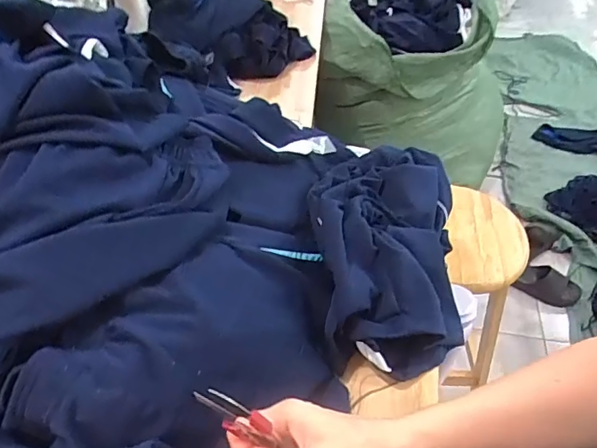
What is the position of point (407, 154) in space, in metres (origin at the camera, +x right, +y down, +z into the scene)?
(0.148, -0.094, 0.654)

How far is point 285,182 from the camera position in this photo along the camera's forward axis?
0.615 metres

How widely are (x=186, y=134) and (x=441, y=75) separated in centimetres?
109.1

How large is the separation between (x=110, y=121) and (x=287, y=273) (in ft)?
0.751

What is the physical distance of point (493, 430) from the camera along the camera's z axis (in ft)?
1.090

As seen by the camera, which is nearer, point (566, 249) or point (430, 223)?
point (430, 223)

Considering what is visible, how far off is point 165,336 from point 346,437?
0.175 meters

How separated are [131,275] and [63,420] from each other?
0.123m

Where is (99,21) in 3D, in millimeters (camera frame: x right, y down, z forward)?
(-239, -243, 593)

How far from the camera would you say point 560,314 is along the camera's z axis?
4.829 feet

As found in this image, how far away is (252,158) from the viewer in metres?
0.598

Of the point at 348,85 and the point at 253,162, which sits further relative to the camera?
the point at 348,85

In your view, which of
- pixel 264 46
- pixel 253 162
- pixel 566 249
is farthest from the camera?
pixel 566 249

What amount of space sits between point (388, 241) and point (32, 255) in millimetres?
354

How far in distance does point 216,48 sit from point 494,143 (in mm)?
1282

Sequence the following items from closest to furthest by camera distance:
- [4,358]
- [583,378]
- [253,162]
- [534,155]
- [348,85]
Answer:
[583,378], [4,358], [253,162], [348,85], [534,155]

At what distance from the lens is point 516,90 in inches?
88.58

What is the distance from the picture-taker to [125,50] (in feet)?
1.932

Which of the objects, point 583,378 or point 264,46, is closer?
point 583,378

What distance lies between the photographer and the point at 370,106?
1.513 metres

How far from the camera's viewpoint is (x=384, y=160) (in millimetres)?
659

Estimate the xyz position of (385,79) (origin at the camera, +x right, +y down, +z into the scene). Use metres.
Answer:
(0.254, -0.419, 1.413)

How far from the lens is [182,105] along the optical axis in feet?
1.986
